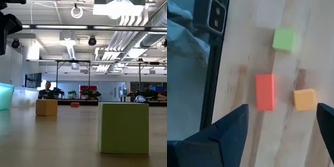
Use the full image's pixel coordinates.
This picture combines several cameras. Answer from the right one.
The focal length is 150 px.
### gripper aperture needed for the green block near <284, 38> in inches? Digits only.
1.3

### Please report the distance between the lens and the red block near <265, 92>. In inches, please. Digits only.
9.8

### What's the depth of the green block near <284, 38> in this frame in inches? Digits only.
8.8

